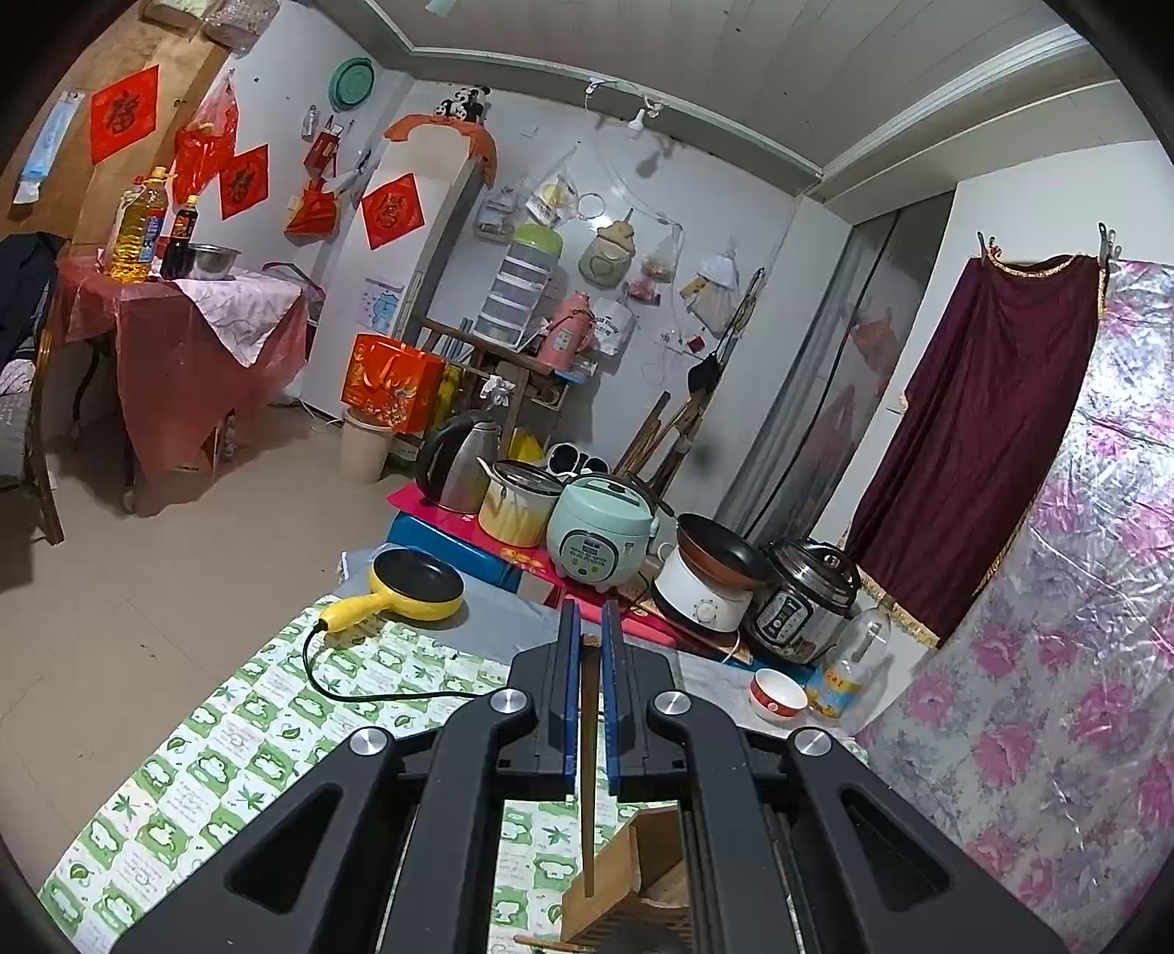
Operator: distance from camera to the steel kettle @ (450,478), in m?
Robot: Around 0.986 meters
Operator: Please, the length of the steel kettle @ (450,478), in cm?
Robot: Around 22.9 centimeters
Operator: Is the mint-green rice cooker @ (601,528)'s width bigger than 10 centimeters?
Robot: Yes
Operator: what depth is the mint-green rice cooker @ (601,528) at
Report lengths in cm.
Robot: Around 87.1 centimeters
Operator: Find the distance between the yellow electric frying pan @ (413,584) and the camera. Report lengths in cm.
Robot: Around 63.7 centimeters
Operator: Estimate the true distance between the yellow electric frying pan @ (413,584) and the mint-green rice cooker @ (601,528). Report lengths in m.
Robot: Around 0.378 meters
